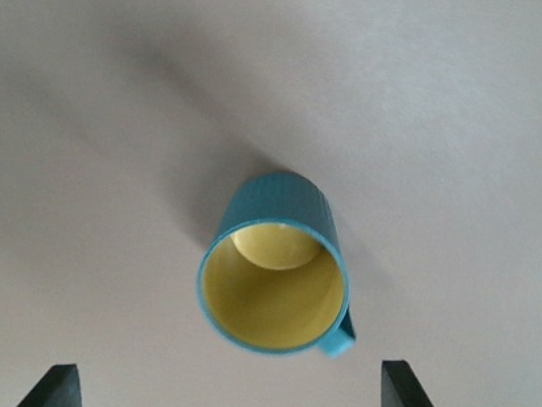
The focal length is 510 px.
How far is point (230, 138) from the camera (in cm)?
34.1
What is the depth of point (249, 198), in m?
0.30
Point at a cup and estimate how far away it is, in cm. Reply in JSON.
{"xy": [271, 278], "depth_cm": 35.3}
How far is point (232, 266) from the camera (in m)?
0.34
